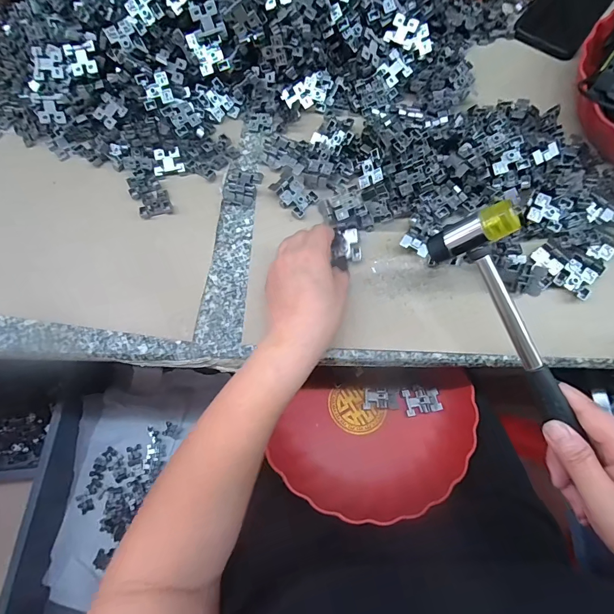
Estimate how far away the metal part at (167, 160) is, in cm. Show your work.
Edges: (153, 169), (185, 169)
Physical span ≈ 3.5 cm
Span in pixels = 185 − 153 = 32 px
Focal length ≈ 370 px
Depth = focal length × physical span ÷ span in pixels = 370 × 3.5 ÷ 32 = 40.5 cm
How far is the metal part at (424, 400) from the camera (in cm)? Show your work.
Edges: (405, 412), (442, 404)
Physical span ≈ 4.6 cm
Span in pixels = √((442 − 405)² + (412 − 404)²) = 38 px
Depth = focal length × physical span ÷ span in pixels = 370 × 4.6 ÷ 38 = 44.8 cm
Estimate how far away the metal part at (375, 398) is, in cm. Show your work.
Edges: (364, 399), (388, 399)
Physical span ≈ 3.0 cm
Span in pixels = 388 − 364 = 24 px
Depth = focal length × physical span ÷ span in pixels = 370 × 3.0 ÷ 24 = 46.2 cm
